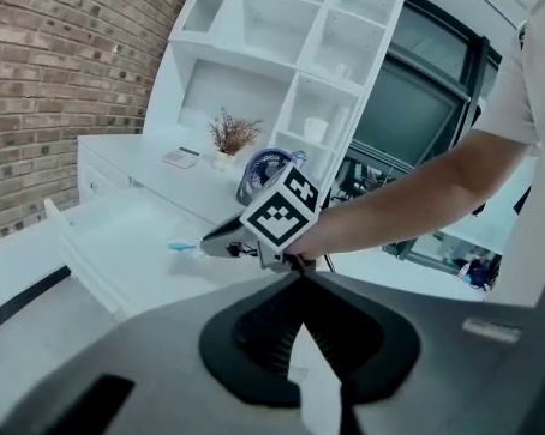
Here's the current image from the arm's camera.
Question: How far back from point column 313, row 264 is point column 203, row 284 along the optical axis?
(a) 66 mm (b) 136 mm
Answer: b

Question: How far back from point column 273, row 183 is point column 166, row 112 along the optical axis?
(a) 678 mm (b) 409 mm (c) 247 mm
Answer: a

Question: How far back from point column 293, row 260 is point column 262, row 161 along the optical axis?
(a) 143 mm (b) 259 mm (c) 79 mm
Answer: b

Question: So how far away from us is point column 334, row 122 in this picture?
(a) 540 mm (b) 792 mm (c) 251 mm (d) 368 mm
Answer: b

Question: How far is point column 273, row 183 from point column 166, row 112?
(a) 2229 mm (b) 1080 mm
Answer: b

